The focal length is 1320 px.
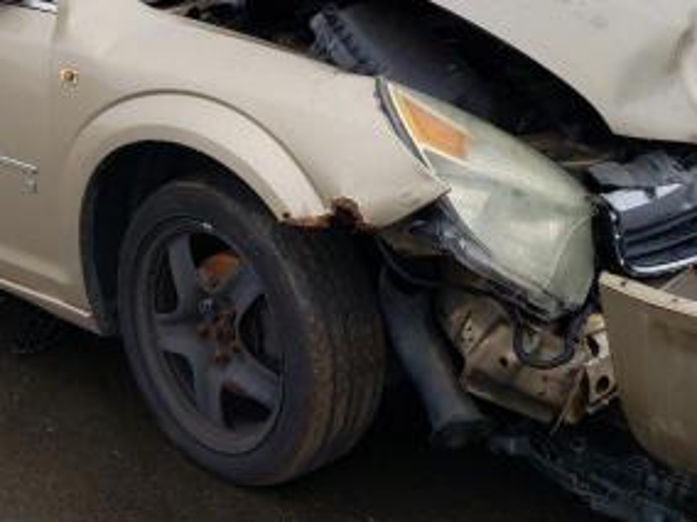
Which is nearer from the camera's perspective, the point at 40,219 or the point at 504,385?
the point at 504,385

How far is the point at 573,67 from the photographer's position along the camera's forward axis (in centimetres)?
287

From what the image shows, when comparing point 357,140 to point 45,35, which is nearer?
point 357,140

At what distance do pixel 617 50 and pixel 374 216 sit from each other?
2.31 ft

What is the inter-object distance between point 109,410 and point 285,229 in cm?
105

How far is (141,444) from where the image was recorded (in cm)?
353

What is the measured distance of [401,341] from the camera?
302 cm

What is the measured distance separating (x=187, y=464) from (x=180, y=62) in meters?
1.05

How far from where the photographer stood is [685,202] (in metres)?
2.92

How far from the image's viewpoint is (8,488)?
3.32 meters

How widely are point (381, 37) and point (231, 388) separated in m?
0.92

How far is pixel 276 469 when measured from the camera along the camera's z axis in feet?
10.3

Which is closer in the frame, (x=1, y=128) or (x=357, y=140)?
(x=357, y=140)

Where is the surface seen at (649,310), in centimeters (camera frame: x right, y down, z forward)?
(55, 9, 252)

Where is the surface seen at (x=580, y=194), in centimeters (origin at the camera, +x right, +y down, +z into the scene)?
(48, -14, 281)

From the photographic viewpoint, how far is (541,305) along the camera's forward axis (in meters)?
2.72

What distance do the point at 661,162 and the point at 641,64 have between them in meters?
0.22

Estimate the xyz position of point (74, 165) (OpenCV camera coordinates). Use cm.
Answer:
(-69, -24, 328)

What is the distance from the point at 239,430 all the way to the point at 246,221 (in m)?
0.59

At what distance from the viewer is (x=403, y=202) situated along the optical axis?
2664 mm

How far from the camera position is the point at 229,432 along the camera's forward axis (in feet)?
10.8
